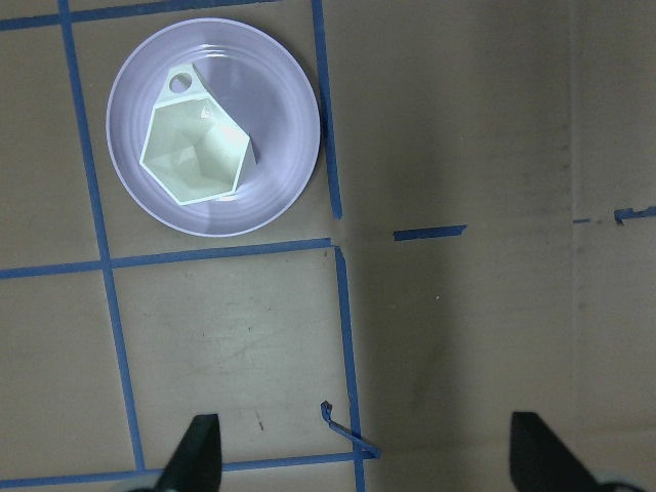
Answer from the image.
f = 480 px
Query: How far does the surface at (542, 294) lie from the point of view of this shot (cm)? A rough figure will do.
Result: roughly 49 centimetres
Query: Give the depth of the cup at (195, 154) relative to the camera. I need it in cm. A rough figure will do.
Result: roughly 46 centimetres
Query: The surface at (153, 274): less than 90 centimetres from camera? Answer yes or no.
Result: yes
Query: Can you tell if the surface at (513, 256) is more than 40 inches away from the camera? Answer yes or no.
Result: no
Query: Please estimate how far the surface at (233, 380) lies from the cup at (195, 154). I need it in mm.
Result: roughly 239 millimetres
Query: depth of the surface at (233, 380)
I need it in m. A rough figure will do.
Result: roughly 0.51 metres
